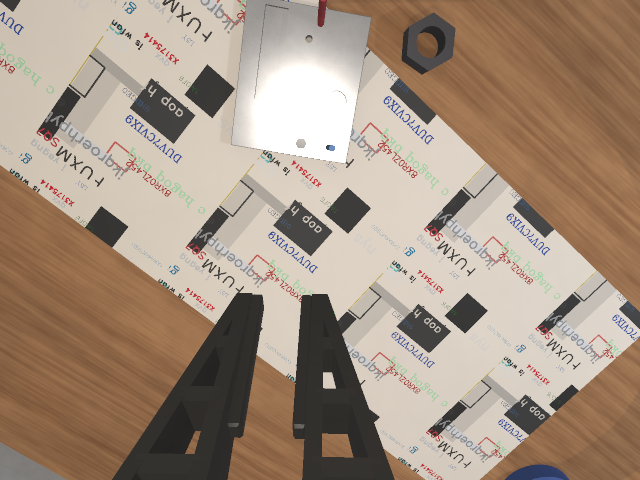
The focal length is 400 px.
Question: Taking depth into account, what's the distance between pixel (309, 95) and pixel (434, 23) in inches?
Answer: 4.6 inches

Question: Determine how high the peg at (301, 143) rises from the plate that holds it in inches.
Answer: 0.3 inches

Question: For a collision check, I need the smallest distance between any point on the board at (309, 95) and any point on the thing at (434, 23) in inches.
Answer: 1.2 inches

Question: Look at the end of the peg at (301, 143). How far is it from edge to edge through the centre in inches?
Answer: 0.3 inches

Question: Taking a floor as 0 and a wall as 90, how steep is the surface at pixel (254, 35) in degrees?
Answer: 0°

